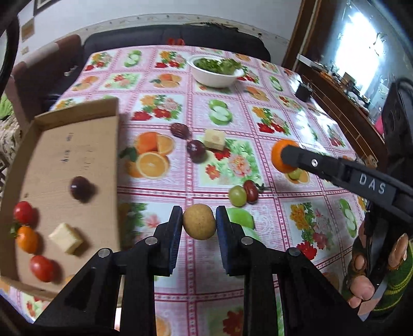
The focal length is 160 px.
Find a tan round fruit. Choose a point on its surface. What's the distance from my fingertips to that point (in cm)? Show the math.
Where the fingertips would meet: pixel (198, 211), depth ≈ 13.1 cm
Tan round fruit: pixel (199, 222), depth ≈ 10.9 cm
Ahead = object depth - fingertip depth = 10.9 - 13.1 = -2.2 cm
Right of the fingertips ≈ 0.1 cm
Down from the fingertips ≈ 0.2 cm
Total distance = sqrt(ahead^2 + right^2 + down^2) = sqrt((-2.2)^2 + 0.1^2 + 0.2^2) = 2.2 cm
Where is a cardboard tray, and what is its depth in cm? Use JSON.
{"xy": [78, 155], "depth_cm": 19.3}
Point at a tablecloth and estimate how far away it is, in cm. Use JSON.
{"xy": [258, 116], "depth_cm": 32.3}
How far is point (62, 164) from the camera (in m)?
0.178
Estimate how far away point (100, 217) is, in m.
0.153
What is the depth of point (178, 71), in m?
0.394
